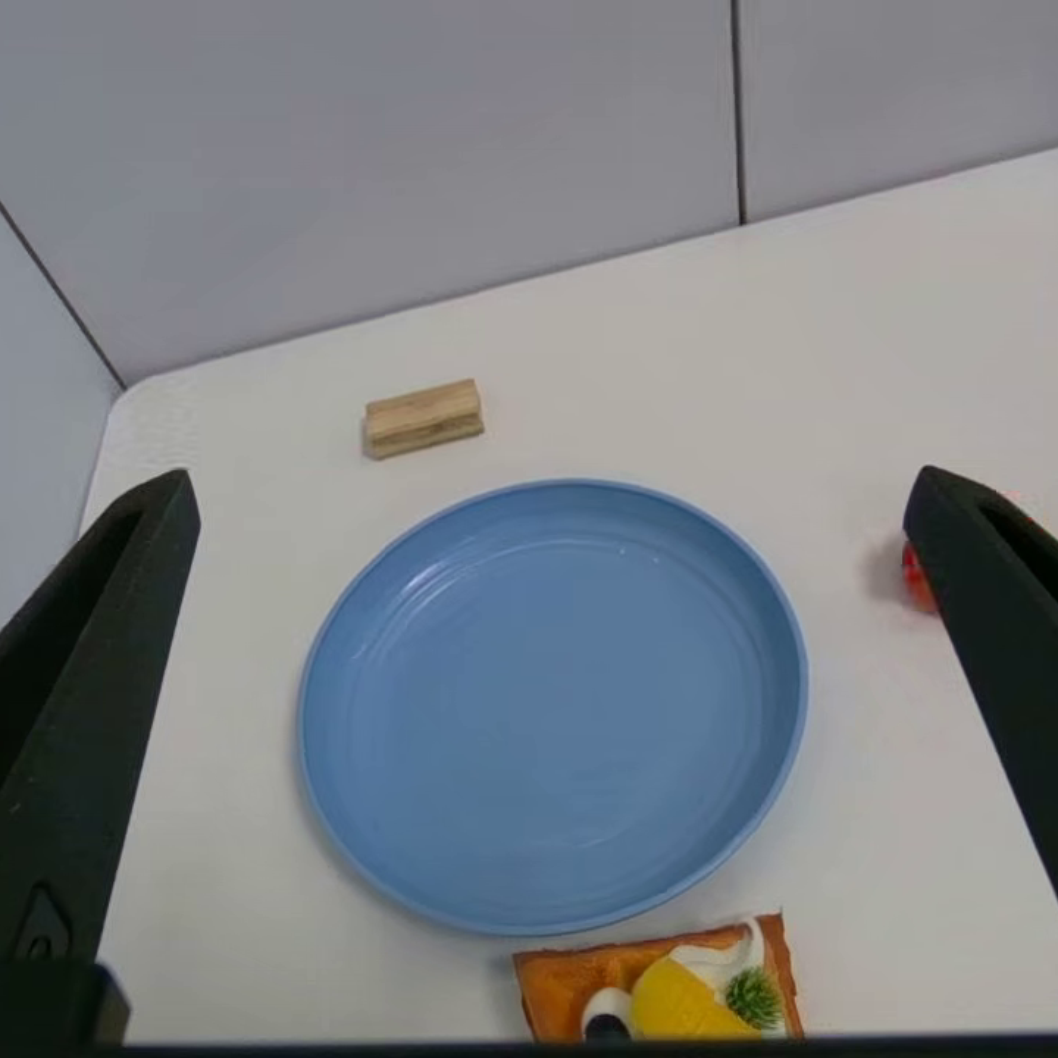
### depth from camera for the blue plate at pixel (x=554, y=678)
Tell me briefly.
Maybe 39.0 centimeters.

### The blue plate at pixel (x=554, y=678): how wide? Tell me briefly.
Just about 19.6 centimeters.

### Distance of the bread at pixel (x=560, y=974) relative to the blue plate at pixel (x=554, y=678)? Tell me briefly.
It's about 12.4 centimeters.

